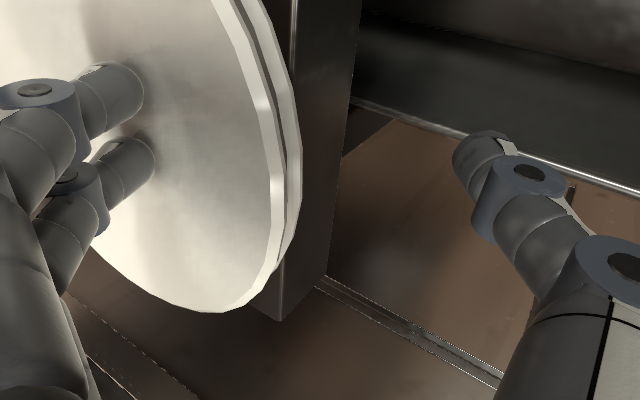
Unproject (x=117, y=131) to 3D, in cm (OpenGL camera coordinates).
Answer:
(-6.6, 2.2, -13.6)

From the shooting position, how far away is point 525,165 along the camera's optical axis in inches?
4.23

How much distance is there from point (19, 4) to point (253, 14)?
0.094 meters

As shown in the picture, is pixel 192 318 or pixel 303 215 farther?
pixel 192 318

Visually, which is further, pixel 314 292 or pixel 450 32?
pixel 314 292

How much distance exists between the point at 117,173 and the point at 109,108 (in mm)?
20

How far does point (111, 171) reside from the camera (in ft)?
0.377

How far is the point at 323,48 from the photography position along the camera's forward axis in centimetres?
11.3

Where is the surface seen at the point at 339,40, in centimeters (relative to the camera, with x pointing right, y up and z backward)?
(0.6, 4.6, -11.9)

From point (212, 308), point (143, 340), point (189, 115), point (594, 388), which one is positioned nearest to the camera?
point (594, 388)

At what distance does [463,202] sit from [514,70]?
0.525m

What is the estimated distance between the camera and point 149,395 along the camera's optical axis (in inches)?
15.49

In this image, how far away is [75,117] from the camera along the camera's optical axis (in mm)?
96

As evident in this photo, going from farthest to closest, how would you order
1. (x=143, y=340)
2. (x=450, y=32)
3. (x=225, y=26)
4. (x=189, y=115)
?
(x=143, y=340), (x=450, y=32), (x=189, y=115), (x=225, y=26)

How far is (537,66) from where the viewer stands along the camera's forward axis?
228mm

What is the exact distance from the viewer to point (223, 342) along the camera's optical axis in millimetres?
471

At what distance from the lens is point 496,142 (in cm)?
11.8

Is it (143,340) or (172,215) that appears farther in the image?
(143,340)

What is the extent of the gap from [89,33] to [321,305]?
44.9 centimetres

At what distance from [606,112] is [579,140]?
0.135 feet

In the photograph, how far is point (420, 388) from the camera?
0.447m

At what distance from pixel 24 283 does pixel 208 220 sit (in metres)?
0.072

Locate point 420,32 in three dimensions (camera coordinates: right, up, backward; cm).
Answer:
(6.4, 10.7, -26.7)
